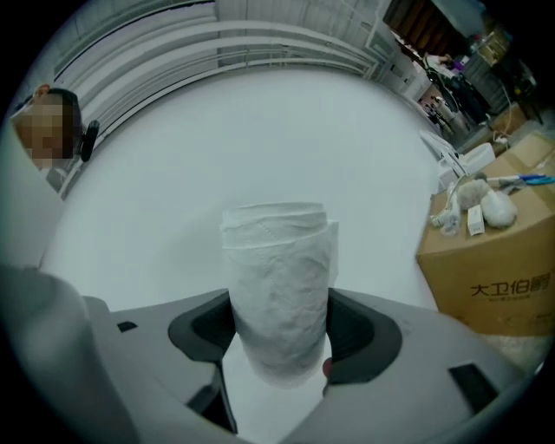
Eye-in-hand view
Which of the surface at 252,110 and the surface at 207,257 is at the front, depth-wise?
surface at 207,257

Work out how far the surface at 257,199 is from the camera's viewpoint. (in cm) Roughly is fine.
41

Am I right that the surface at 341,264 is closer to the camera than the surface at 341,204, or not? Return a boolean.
True

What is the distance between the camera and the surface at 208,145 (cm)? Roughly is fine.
47

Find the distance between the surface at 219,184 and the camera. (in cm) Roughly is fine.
42

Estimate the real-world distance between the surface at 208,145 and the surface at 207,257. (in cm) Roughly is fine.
46

